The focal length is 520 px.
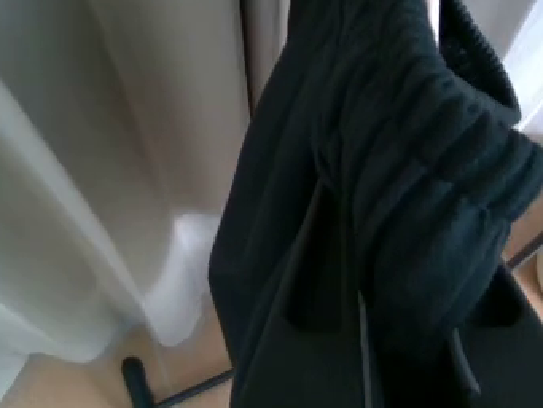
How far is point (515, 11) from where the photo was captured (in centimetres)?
65.3

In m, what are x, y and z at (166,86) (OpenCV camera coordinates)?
(-0.107, -0.123, 0.564)

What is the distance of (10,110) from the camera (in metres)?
0.483

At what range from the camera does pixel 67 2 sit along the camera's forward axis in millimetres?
446

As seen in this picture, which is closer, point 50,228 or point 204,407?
point 50,228

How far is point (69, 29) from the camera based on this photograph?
1.519 feet

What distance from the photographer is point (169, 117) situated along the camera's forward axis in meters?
0.611

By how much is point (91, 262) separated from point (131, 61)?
1.270 ft

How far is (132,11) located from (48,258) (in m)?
0.427

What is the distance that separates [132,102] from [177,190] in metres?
0.210

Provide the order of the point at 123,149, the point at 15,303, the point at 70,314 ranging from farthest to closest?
1. the point at 70,314
2. the point at 15,303
3. the point at 123,149

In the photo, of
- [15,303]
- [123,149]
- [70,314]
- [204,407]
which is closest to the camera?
[123,149]

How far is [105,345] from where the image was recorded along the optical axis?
3.856 feet

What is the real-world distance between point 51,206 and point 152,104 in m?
0.175

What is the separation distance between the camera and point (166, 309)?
102.7cm

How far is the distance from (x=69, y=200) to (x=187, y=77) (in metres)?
0.196

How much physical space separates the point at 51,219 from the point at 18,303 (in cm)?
18.2

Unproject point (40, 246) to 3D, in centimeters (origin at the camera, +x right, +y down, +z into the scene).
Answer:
(-29.7, 5.4, 73.3)

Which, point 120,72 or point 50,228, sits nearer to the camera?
point 120,72

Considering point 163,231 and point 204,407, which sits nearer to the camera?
point 163,231

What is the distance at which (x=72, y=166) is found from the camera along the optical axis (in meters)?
0.578

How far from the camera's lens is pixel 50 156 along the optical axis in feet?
1.785

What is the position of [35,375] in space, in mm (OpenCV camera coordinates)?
(-488, 359, 1185)
